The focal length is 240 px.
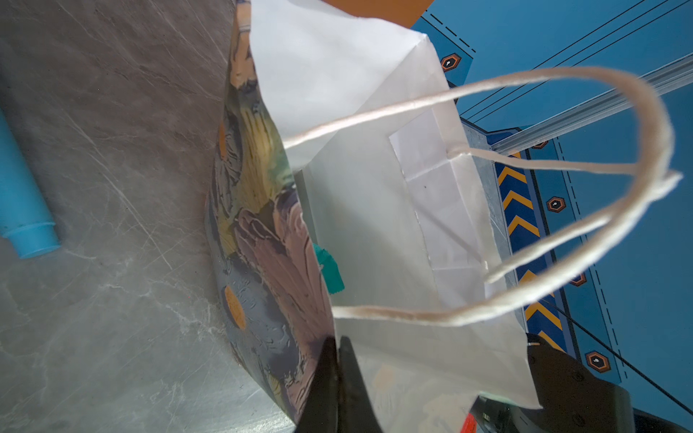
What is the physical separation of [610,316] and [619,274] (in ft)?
0.336

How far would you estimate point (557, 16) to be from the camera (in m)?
0.449

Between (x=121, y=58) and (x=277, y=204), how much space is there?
1.200 feet

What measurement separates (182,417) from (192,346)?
6.2 centimetres

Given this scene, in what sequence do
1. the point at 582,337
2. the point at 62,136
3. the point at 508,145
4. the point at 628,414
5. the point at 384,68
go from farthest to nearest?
the point at 508,145 → the point at 582,337 → the point at 62,136 → the point at 628,414 → the point at 384,68

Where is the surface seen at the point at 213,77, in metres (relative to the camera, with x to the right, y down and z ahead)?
(-0.182, -0.184, 0.352)

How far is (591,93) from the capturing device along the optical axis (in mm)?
621

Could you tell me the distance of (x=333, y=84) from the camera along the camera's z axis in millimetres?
155

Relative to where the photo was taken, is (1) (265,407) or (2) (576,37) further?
(2) (576,37)

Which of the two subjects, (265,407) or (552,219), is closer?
(265,407)

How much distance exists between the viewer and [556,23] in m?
0.460

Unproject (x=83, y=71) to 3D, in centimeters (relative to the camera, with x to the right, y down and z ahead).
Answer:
(-28.7, -14.8, 27.2)

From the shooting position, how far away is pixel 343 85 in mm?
157

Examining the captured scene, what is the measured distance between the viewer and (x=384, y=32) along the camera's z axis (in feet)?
0.404

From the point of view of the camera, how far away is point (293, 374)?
0.119m

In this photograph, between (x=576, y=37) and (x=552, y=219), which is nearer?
(x=576, y=37)

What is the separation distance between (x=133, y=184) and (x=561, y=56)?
81.1cm

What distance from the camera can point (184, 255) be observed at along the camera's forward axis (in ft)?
0.932

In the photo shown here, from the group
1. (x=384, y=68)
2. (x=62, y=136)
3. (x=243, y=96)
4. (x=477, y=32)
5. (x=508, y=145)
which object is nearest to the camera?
(x=243, y=96)

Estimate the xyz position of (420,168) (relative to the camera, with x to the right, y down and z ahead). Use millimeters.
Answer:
(53, -27, 158)

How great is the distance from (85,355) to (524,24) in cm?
78.4

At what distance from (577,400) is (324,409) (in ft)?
0.743

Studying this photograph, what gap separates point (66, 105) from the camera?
0.258 meters
